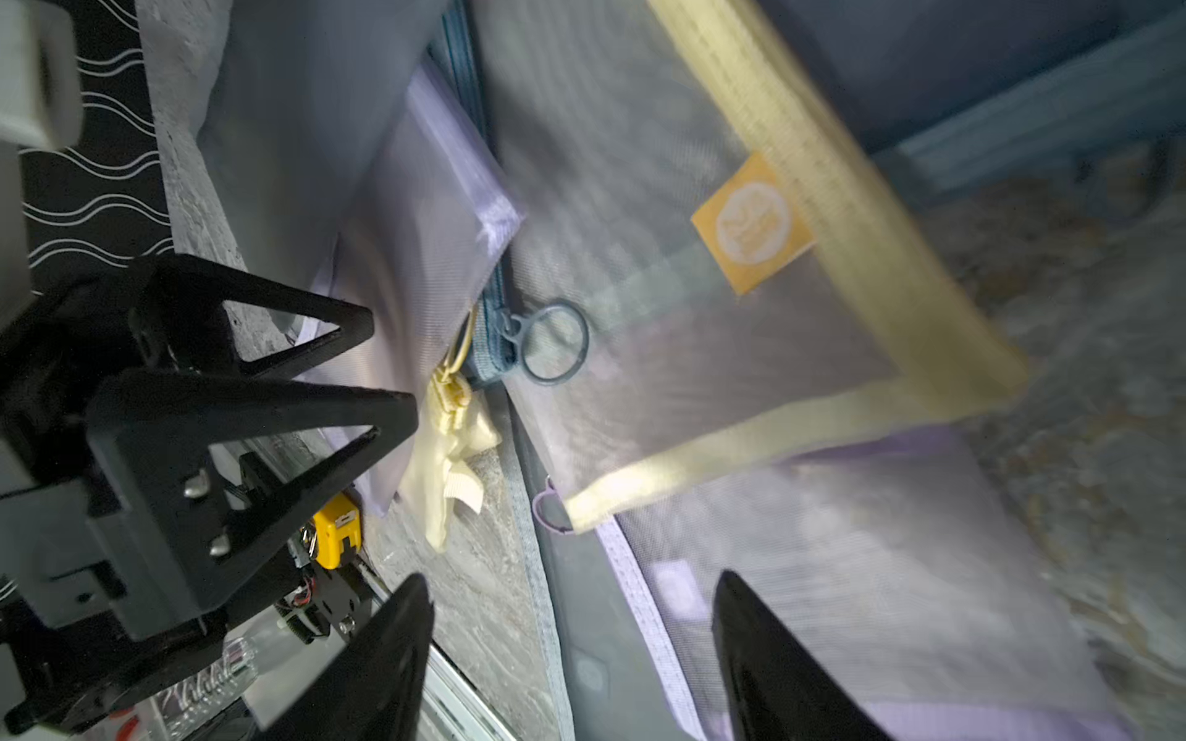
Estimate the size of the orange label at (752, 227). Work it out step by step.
True span ≈ 2.5 cm
Edges: (724, 185), (780, 268)
Apparent span = √((780 - 724)² + (268 - 185)²) = 100 px
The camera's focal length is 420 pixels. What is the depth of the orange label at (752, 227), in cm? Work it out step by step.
Distance from the camera = focal length × true span / apparent span = 420 × 2.5 / 100 = 10.5 cm
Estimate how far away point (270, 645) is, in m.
0.523
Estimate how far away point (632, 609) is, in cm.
17.3
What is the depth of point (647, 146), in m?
0.125
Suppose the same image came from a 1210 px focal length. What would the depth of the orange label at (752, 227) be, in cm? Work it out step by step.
Distance from the camera = focal length × true span / apparent span = 1210 × 2.5 / 100 = 30.2 cm
